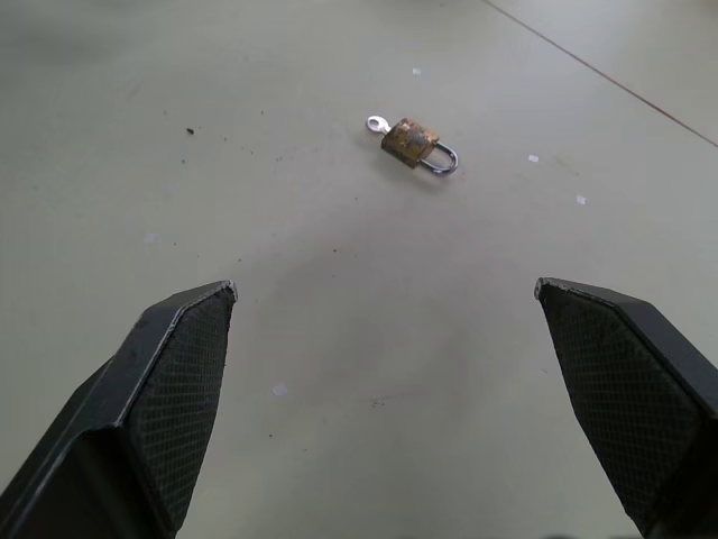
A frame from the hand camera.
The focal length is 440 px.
How much farther from the camera is the spot at (x=258, y=218) than the spot at (x=416, y=376)?
a: 8 centimetres
b: 5 centimetres
b: 5 centimetres
Between the spot at (x=404, y=373) and the spot at (x=172, y=444), which is at greater depth?
a: the spot at (x=404, y=373)
b: the spot at (x=172, y=444)
a: the spot at (x=404, y=373)
Is the spot at (x=650, y=447) out past 4 centimetres from the camera?
a: Yes
b: No
a: Yes
